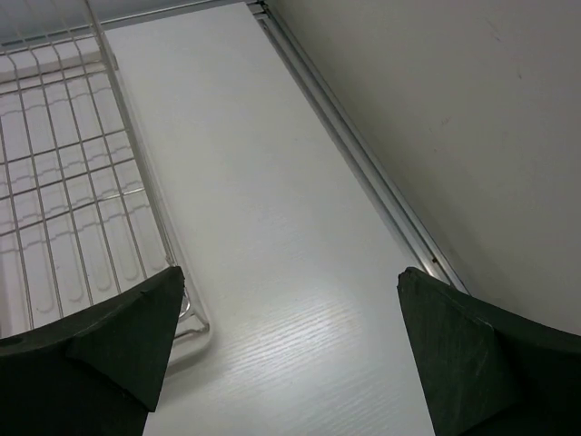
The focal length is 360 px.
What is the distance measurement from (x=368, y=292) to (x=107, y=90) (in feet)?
1.423

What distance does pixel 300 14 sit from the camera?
573 mm

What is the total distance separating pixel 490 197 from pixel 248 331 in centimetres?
28.2

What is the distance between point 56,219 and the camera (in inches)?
15.43

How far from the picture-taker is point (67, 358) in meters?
0.072

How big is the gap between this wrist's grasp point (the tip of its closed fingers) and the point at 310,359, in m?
0.238

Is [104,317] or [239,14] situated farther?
[239,14]

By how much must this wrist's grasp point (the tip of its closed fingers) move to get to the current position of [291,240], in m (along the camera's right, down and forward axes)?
(-0.003, -0.001, 0.265)

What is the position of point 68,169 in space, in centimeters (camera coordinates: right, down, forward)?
(-27.3, -6.3, 42.2)

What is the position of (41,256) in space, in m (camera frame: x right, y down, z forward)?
(-0.269, 0.036, 0.372)

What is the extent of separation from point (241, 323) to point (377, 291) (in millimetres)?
152

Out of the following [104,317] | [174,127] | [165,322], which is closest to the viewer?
[104,317]

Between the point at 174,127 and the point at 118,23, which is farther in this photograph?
the point at 118,23

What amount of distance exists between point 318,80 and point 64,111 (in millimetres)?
356

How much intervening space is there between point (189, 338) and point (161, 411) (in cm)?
6.9

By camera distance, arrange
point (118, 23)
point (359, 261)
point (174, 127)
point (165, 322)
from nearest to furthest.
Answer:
point (165, 322) → point (359, 261) → point (174, 127) → point (118, 23)

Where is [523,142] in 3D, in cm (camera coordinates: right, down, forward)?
(19.6, -7.0, 30.7)

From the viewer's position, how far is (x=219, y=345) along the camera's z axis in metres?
0.354

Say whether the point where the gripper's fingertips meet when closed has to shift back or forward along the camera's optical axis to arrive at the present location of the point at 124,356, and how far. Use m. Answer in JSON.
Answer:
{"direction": "back", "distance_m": 0.053}

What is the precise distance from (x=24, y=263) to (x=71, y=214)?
66 millimetres

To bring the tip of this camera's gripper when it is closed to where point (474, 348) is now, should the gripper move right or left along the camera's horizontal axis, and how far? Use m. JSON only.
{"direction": "right", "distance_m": 0.047}

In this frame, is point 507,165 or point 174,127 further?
point 174,127

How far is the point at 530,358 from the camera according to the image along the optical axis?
0.067m

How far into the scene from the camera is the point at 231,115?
0.487 meters

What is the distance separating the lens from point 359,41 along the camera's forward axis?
1.519 feet

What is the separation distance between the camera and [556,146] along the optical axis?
11.16 inches

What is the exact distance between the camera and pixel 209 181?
1.434ft
